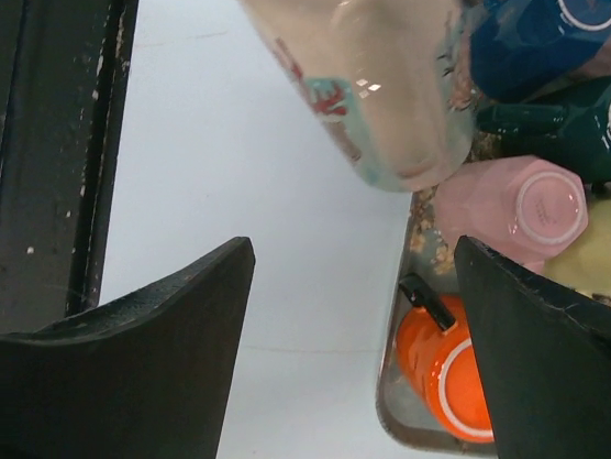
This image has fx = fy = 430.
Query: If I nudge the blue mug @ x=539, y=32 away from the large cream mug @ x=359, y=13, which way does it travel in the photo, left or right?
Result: right
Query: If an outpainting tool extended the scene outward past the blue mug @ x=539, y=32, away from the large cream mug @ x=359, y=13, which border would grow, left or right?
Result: right
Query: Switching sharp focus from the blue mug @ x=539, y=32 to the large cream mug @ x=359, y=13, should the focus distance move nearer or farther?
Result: nearer
